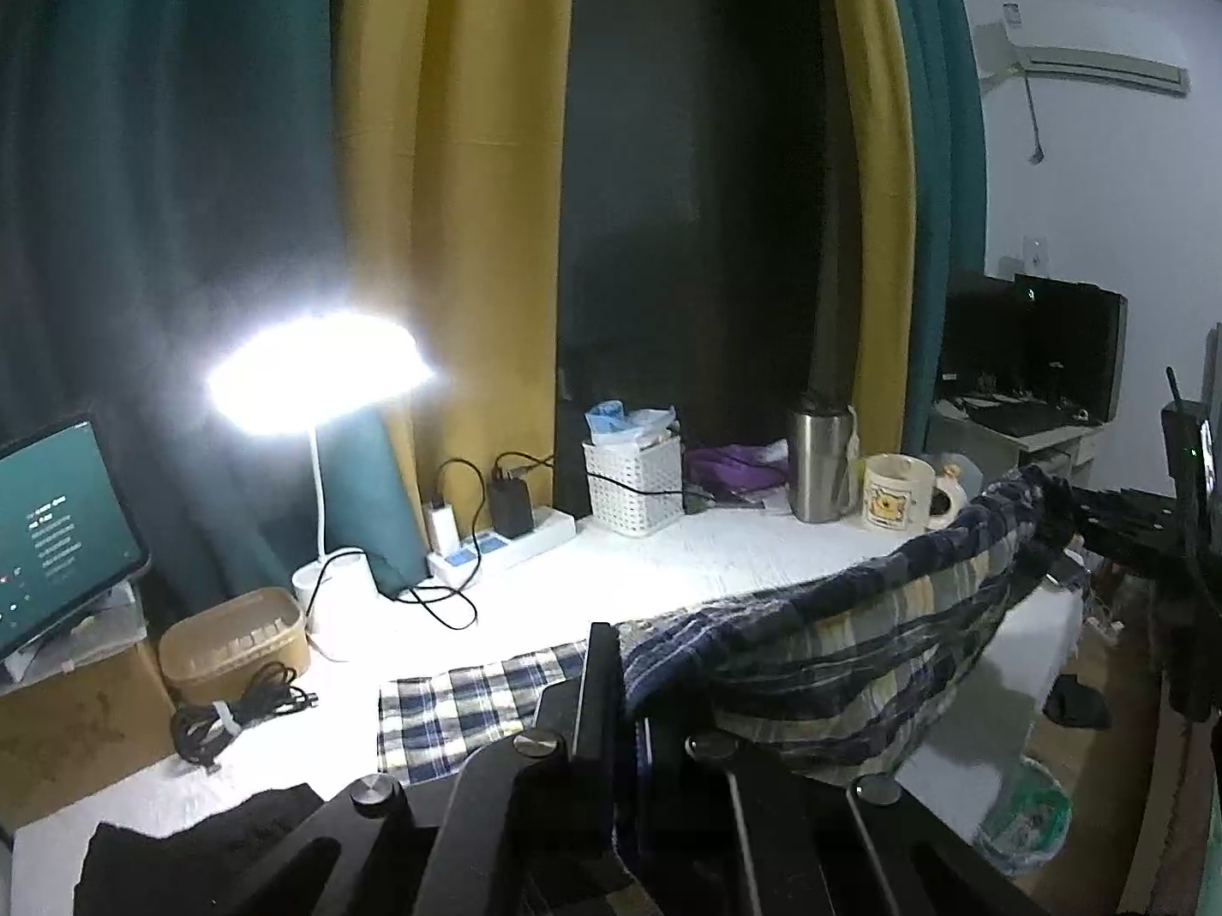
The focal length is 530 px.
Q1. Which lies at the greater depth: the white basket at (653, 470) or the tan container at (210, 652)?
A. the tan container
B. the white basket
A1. B

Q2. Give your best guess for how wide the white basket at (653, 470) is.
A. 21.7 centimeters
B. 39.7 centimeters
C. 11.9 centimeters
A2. C

